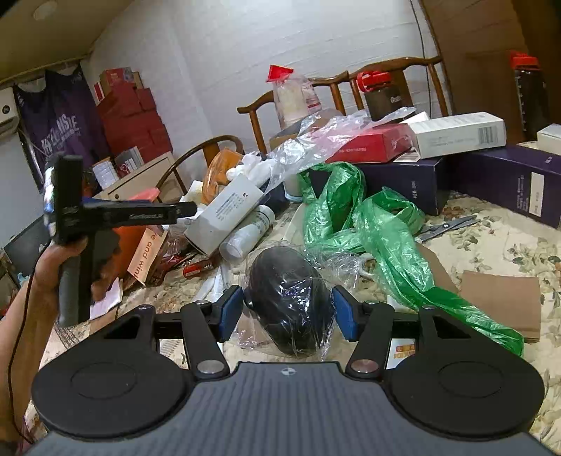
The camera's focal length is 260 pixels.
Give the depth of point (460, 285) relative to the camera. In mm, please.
roughly 171 mm
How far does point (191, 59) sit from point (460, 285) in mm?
roughly 1746 mm
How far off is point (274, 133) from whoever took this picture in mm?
roughly 1437 mm
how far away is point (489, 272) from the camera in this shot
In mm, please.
roughly 166 mm
